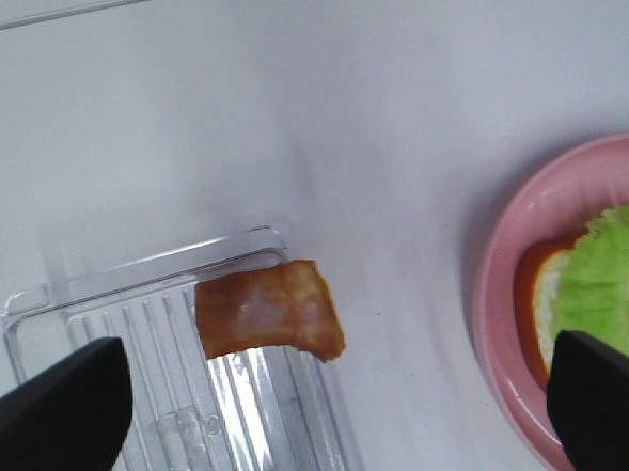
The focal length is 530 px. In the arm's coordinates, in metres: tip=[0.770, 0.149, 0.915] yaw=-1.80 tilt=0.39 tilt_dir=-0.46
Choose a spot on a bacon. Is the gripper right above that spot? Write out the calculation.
Bacon: pixel (279, 304)
Where the gripper would land: (310, 309)
Offset right in the picture: about -0.013 m
Offset up in the picture: about -0.006 m
Picture right, in the arm's axes = (cos(yaw), sin(yaw)) = (cos(-1.80), sin(-1.80)) = (-0.227, -0.974)
Picture up, in the arm's axes = (-sin(yaw), cos(yaw)) = (0.974, -0.227)
Move = offset right * picture right + offset up * picture up = -0.013 * (-0.227, -0.974) + (-0.006) * (0.974, -0.227) = (-0.003, 0.014) m
New position = tip + move = (0.770, 0.149) + (-0.003, 0.014) = (0.767, 0.163) m
Length of the move = sqrt((-0.003)^2 + 0.014^2) = 0.014 m
Lined up (within 0.02 m)? 0.014 < 0.02, so yes
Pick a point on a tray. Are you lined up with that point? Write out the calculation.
Tray: pixel (233, 433)
Where the gripper would land: (310, 309)
Offset right in the picture: about -0.037 m
Offset up in the picture: about -0.079 m
Picture right, in the arm's axes = (cos(yaw), sin(yaw)) = (cos(-1.80), sin(-1.80)) = (-0.227, -0.974)
Picture up, in the arm's axes = (-sin(yaw), cos(yaw)) = (0.974, -0.227)
Move = offset right * picture right + offset up * picture up = -0.037 * (-0.227, -0.974) + (-0.079) * (0.974, -0.227) = (-0.069, 0.054) m
New position = tip + move = (0.770, 0.149) + (-0.069, 0.054) = (0.701, 0.203) m
Length of the move = sqrt((-0.069)^2 + 0.054^2) = 0.088 m
Lined up (within 0.02 m)? 0.088 >= 0.02, so no
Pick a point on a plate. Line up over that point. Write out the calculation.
Plate: pixel (625, 168)
Where the gripper would land: (310, 309)
Offset right in the picture: about 0.191 m
Offset up in the picture: about 0.076 m
Picture right, in the arm's axes = (cos(yaw), sin(yaw)) = (cos(-1.80), sin(-1.80)) = (-0.227, -0.974)
Picture up, in the arm's axes = (-sin(yaw), cos(yaw)) = (0.974, -0.227)
Move = offset right * picture right + offset up * picture up = 0.191 * (-0.227, -0.974) + 0.076 * (0.974, -0.227) = (0.031, -0.203) m
New position = tip + move = (0.770, 0.149) + (0.031, -0.203) = (0.801, -0.054) m
Length of the move = sqrt(0.031^2 + (-0.203)^2) = 0.205 m
Lined up to begin with (within 0.02 m)? 0.205 >= 0.02, so no
